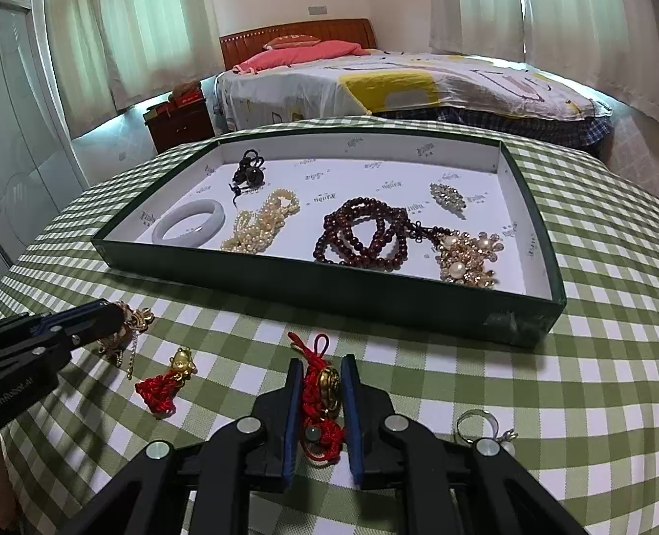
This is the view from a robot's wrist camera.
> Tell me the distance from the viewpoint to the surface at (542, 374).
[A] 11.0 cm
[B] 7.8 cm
A
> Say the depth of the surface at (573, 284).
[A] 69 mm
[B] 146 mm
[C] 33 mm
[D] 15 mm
B
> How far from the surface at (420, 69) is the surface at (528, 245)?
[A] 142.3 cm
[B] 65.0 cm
B
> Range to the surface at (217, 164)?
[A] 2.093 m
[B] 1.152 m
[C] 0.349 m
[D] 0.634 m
C
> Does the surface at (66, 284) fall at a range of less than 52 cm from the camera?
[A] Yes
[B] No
A
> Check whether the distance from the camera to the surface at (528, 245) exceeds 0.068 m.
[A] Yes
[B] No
A
